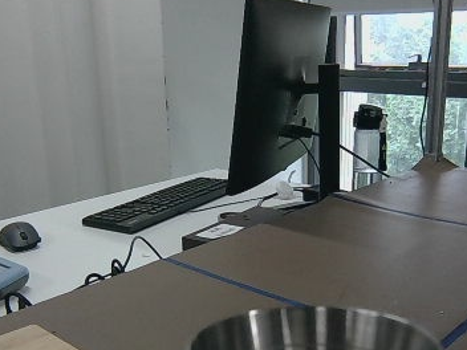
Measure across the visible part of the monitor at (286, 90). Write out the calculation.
Actual span ≈ 31.6 cm
Endpoints: (283, 168), (290, 0)
Apparent span = sqrt((290 - 283)^2 + (168 - 0)^2) = 168 px
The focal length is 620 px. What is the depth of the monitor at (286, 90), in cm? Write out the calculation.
Distance from the camera = focal length * actual span / apparent span = 620 * 31.6 / 168 = 116.6 cm
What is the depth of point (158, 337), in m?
0.626
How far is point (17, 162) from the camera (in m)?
2.693
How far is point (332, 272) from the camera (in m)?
0.791
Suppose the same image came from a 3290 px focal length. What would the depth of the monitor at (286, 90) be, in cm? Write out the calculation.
Distance from the camera = focal length * actual span / apparent span = 3290 * 31.6 / 168 = 618.8 cm
